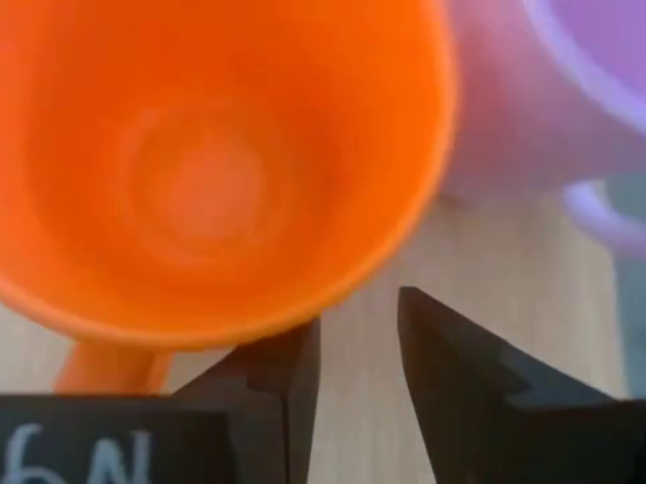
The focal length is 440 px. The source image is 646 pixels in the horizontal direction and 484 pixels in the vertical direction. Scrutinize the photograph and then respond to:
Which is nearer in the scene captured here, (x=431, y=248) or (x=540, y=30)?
(x=540, y=30)

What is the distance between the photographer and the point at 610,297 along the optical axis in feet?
0.60

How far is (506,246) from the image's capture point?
17.4 cm

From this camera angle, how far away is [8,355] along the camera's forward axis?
0.818 feet

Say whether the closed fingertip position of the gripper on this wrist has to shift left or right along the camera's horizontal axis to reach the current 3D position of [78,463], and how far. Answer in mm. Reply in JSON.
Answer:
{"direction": "left", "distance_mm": 27}

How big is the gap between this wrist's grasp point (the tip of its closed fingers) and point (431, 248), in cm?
6.8

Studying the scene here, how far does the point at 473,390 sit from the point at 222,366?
0.04 m

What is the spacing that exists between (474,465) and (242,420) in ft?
0.14

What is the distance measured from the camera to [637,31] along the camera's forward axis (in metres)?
0.13

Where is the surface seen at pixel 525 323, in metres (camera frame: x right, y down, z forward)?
(0.080, 0.032, 0.174)

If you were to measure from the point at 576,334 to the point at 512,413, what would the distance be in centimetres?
14.5

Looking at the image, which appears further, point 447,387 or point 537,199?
point 537,199

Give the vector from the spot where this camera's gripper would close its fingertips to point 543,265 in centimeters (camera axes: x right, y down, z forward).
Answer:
(8.1, -0.9, 6.8)

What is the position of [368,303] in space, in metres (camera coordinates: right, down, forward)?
(0.016, 0.022, 0.159)

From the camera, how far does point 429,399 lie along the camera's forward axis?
8.4cm

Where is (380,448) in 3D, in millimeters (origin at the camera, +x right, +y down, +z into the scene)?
(20, 74, 157)

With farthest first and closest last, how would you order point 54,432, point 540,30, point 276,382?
point 540,30
point 276,382
point 54,432

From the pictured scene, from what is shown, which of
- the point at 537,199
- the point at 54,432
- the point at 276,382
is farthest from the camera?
the point at 537,199

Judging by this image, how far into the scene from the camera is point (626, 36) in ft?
0.43

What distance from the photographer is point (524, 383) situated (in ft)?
0.20

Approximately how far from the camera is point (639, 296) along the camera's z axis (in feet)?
4.21

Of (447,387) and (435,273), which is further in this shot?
(435,273)

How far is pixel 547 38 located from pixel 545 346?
0.416 feet

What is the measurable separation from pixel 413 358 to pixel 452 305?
8.1 cm

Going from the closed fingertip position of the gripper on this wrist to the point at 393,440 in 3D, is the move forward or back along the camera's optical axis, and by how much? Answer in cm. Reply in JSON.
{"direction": "forward", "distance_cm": 4.9}

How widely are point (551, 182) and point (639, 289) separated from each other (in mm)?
1439

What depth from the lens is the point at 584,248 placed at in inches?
7.18
